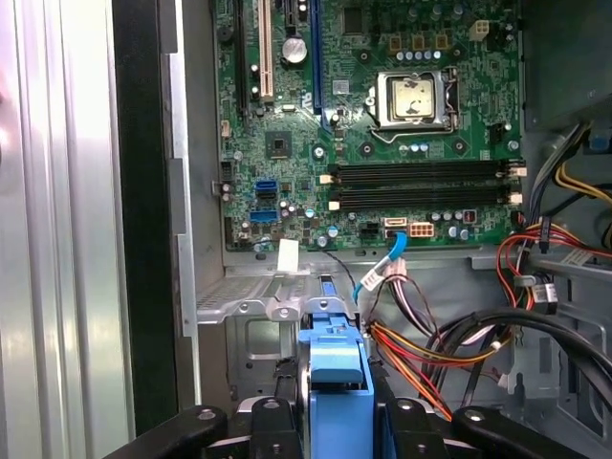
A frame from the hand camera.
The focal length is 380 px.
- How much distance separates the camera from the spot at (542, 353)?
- 27cm.
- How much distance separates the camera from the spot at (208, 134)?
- 29cm.
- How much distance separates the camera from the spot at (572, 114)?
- 27cm.
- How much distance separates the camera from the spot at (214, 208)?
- 29cm.
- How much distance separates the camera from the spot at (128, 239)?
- 16cm.
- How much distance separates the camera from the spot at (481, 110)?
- 31cm.
